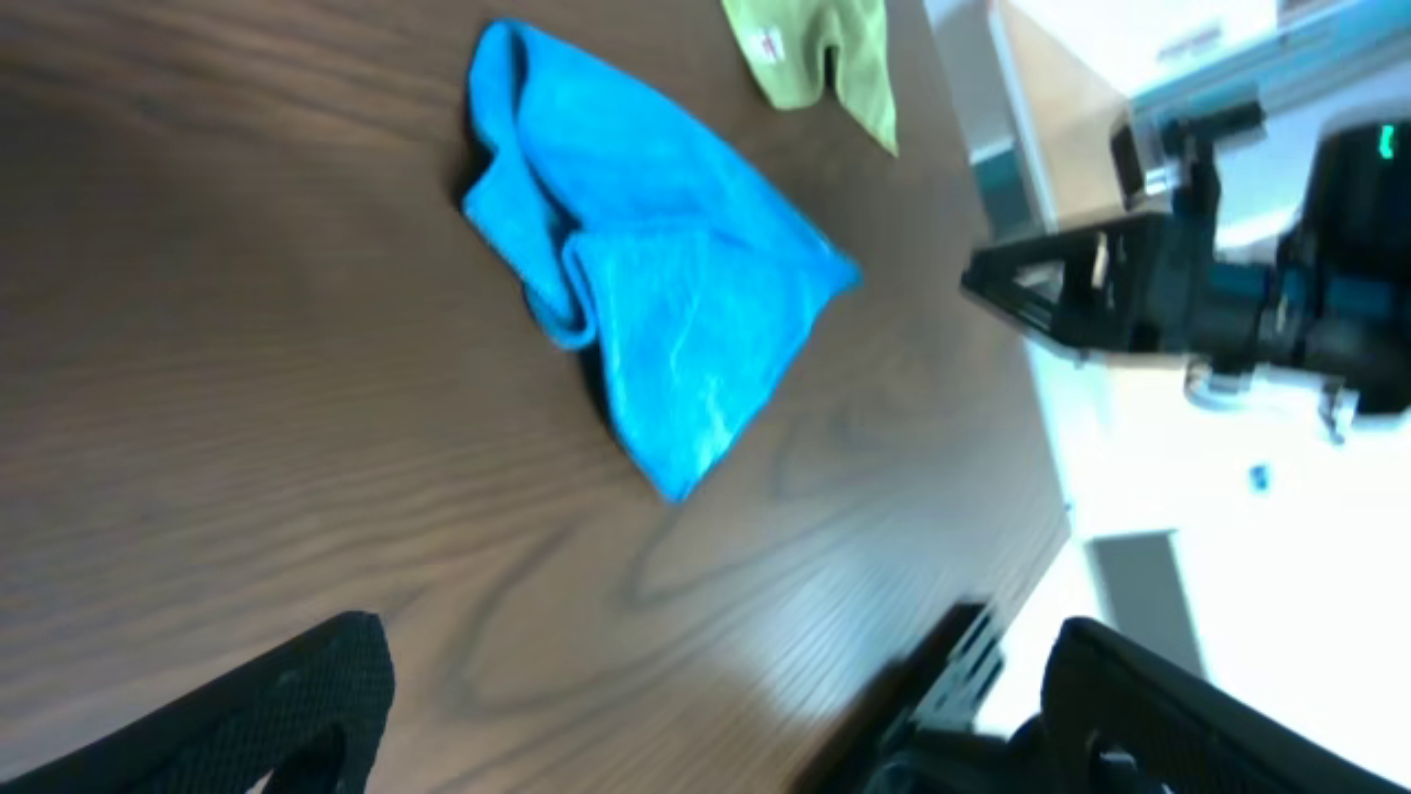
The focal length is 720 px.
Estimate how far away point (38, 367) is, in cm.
20.6
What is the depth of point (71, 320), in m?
0.213
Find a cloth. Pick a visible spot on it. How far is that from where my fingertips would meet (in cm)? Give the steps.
Where the fingertips would meet: at (703, 651), depth ≈ 9.5 cm
Cloth: at (677, 272), depth ≈ 38.3 cm
Ahead = object depth − fingertip depth = 38.3 − 9.5 = 28.8 cm
Right of the fingertips ≈ -1.7 cm
Down from the fingertips ≈ -10.1 cm
Straight-line distance = √(ahead² + right² + down²) = √(28.8² + (-1.7)² + (-10.1)²) = 30.6 cm
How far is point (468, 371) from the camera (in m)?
0.313
